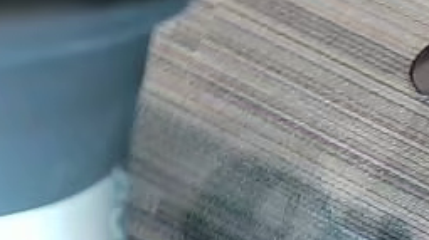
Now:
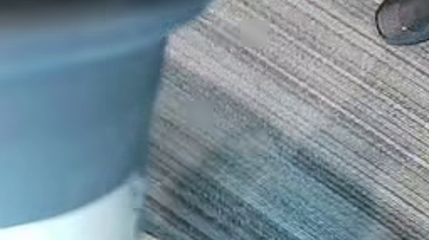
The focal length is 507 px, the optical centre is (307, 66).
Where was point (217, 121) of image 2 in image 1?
[263, 193]
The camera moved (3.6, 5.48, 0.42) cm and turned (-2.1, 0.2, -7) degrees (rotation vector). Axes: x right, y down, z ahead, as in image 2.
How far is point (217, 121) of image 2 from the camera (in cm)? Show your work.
Same point in image 1: (263, 193)
Lens distortion: small
With the camera's turn undone = (263, 193) rotated by (2.1, -0.2, 7) degrees = (248, 167)
Parallax in y = 167 - 121 = 46 px
Pixels from centre = 167 - 66 = 101 px
Depth = (focal length * move down - pixels from centre * move ahead) / parallax = (507 * 5.48 - 101 * 0.42) / 46 = (2778.36 - 42.42) / 46 = 2735.94 / 46 = 59.5 cm
